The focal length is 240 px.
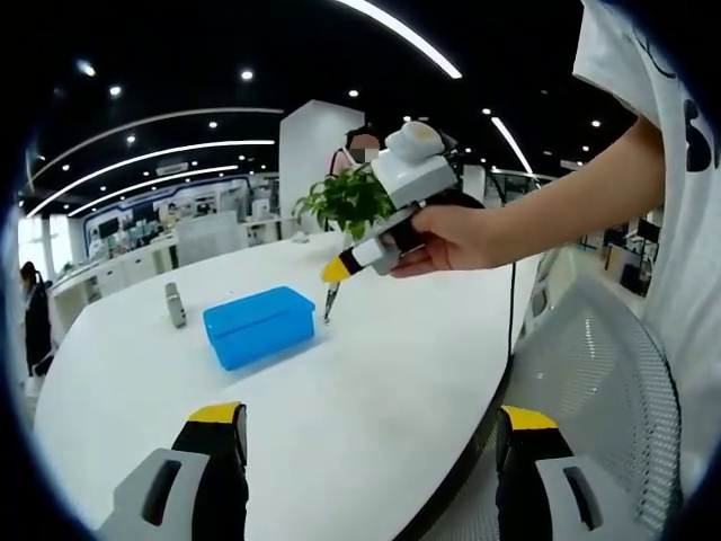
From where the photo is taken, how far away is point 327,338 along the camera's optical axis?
14.57 inches

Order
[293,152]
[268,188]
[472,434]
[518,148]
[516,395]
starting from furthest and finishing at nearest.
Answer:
[268,188], [518,148], [293,152], [516,395], [472,434]

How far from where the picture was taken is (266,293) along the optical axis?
0.407m

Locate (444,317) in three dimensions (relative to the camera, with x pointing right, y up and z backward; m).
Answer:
(0.132, -0.045, -0.431)

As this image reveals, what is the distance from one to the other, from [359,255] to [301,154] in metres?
3.571

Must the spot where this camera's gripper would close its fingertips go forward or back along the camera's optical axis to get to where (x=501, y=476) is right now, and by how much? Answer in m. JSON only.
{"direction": "back", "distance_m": 0.054}

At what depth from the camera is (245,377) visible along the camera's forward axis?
27.5 centimetres

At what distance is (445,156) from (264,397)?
330 millimetres

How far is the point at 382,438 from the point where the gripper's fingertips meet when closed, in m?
0.123

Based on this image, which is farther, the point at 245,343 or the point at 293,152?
the point at 293,152

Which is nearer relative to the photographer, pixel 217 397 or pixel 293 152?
pixel 217 397

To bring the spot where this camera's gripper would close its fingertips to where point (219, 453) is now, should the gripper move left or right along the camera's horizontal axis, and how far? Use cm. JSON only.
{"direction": "left", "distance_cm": 5.7}

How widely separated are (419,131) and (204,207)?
581.0 centimetres

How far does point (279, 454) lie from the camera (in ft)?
0.582

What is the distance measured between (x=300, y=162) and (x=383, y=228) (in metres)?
3.565

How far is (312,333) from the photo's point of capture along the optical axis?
1.212 ft

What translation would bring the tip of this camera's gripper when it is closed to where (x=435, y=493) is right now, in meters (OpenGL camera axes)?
(0.049, -0.111, -0.029)

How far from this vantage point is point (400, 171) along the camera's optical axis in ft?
0.651

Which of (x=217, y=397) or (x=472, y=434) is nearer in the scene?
(x=472, y=434)

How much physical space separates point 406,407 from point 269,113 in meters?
4.416

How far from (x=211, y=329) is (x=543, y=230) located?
0.463 meters

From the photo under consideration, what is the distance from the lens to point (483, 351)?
331 mm

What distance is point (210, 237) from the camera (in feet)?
4.409

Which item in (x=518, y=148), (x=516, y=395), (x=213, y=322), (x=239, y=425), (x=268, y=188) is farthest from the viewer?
(x=268, y=188)

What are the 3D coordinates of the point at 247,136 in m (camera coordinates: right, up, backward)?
(-2.476, 3.057, -3.415)

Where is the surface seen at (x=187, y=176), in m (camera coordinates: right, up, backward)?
(-4.175, 2.621, -3.611)

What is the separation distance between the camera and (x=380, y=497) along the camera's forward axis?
0.470 feet
